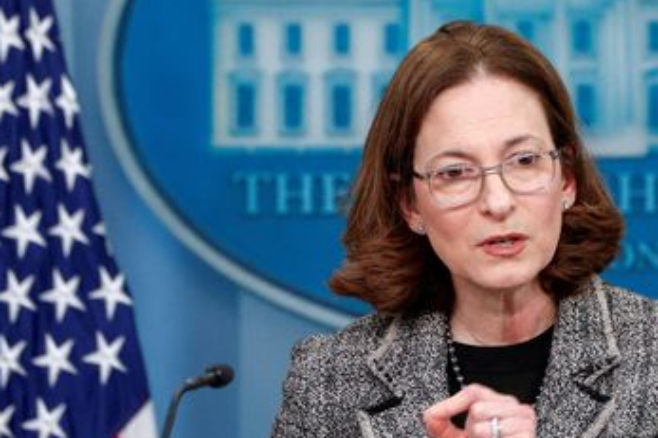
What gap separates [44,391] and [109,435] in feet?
0.48

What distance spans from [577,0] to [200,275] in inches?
37.3

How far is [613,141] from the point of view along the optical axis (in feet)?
27.9

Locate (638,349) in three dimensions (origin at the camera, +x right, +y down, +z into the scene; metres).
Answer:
(0.37, 0.16, 5.12)

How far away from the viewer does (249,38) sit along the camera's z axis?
864 centimetres

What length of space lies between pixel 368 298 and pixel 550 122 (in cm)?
38

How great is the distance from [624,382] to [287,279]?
3511mm

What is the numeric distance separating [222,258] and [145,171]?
236 mm

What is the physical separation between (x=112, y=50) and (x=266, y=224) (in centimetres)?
47

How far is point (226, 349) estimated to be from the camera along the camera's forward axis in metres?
8.61

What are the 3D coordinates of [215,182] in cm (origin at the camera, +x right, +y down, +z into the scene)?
(-23, -7, 860)

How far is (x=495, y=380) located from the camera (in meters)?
5.27

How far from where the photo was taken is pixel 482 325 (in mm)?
5339

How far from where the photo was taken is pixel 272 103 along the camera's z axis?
28.3 ft

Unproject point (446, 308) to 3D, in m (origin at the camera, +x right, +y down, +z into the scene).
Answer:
(0.15, 0.11, 5.42)

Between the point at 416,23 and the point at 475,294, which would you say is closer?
the point at 475,294

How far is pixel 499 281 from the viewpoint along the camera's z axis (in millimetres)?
5042

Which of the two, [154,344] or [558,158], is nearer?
[558,158]

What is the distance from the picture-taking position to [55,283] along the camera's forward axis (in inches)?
316

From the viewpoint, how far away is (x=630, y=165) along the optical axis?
851 centimetres
